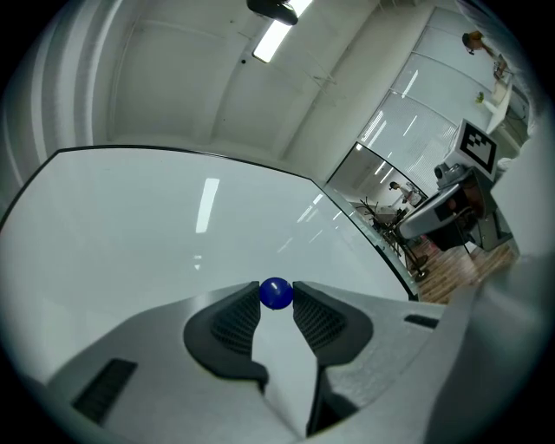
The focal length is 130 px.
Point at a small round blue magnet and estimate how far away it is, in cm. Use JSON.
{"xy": [275, 293], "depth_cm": 7.4}
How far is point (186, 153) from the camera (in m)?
0.339
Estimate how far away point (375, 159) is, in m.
1.785
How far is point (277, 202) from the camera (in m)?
0.392
